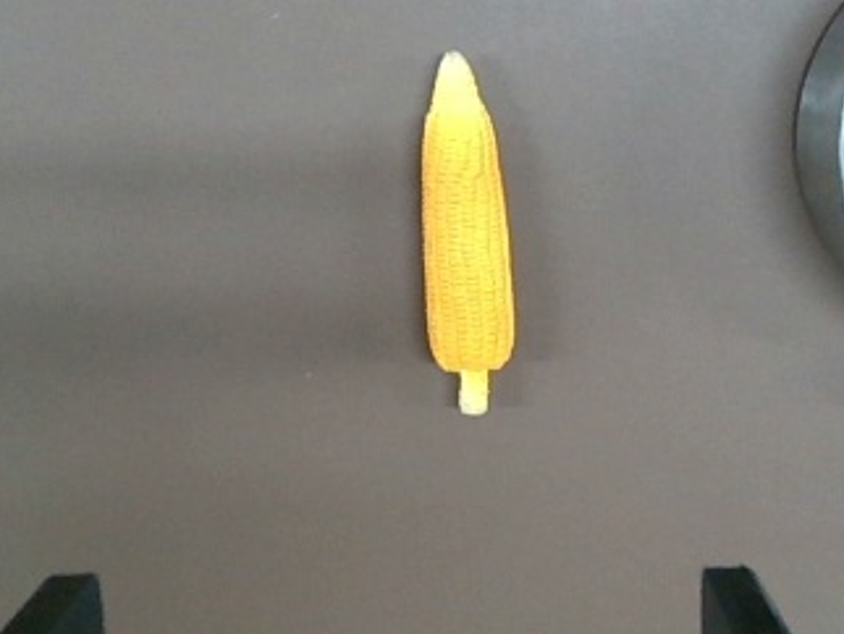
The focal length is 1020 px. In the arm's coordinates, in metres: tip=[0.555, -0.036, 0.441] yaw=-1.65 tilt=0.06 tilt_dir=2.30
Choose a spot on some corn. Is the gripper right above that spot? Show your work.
Corn: pixel (462, 210)
Going straight down, the gripper lands at: (476, 209)
Offset right in the image ≈ -0.007 m
Offset up in the image ≈ -0.002 m
Image right, in the arm's axes = (cos(yaw), sin(yaw)) = (cos(-1.65), sin(-1.65)) = (-0.079, -0.997)
Image up, in the arm's axes = (-sin(yaw), cos(yaw)) = (0.997, -0.079)
Move = offset right × image right + offset up × image up = -0.007 × (-0.079, -0.997) + (-0.002) × (0.997, -0.079) = (-0.001, 0.007) m
Goal = tip + move = (0.555, -0.036) + (-0.001, 0.007) = (0.554, -0.029) m
Distance to move = √((-0.001)² + 0.007²) = 0.007 m
Lined up (within 0.02 m)? 0.007 < 0.02, so yes
